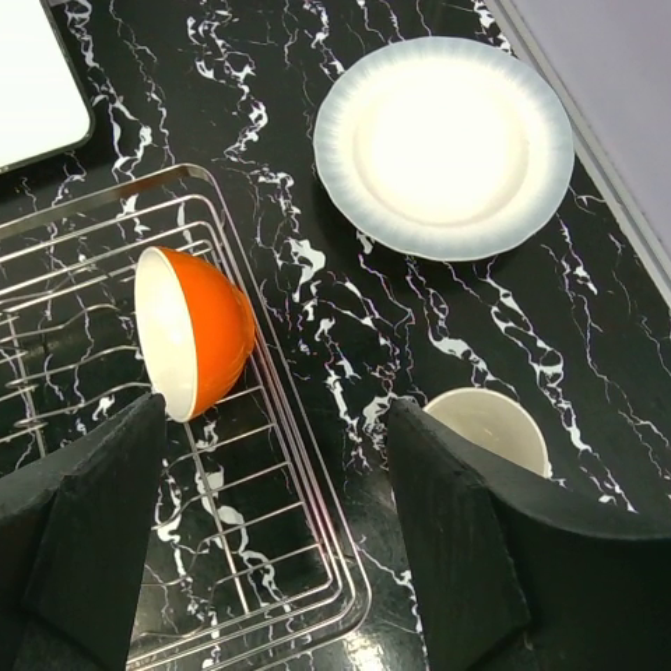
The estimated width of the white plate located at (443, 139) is 21 centimetres.
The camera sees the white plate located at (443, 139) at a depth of 47 centimetres.
